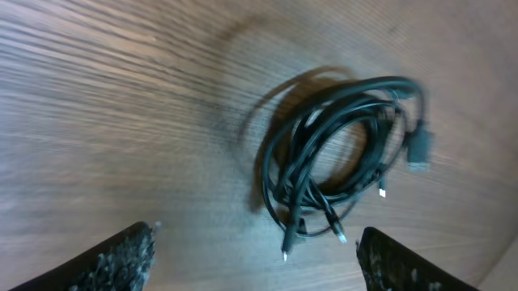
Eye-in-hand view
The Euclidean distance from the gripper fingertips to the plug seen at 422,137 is 5in.
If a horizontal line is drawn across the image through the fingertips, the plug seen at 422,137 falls above it.
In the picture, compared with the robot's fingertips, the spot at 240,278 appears lower.
